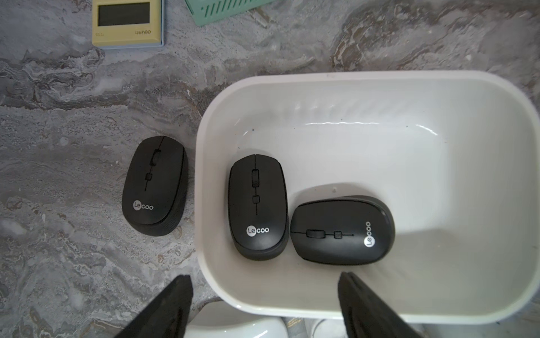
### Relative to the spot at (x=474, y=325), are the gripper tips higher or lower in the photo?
higher

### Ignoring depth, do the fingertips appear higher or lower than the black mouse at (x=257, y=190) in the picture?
lower

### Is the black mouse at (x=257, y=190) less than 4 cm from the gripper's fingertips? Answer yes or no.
no

